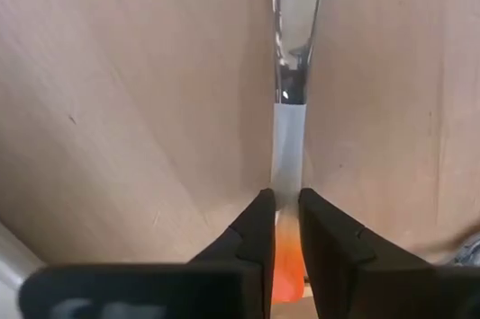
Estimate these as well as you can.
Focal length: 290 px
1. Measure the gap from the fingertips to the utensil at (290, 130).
3.2 centimetres
